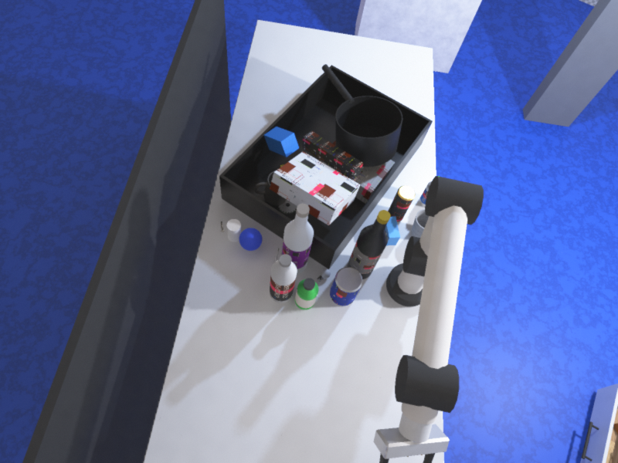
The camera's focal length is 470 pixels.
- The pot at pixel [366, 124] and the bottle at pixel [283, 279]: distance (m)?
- Looks like 0.65 metres.
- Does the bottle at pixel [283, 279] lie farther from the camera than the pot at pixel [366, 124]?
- no
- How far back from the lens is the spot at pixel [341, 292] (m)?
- Close to 1.25 metres.
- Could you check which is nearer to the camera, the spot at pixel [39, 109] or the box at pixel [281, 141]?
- That's the box at pixel [281, 141].
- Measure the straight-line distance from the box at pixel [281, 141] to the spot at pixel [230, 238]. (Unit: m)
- They're about 0.32 metres apart.
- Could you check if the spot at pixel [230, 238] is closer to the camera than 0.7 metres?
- no
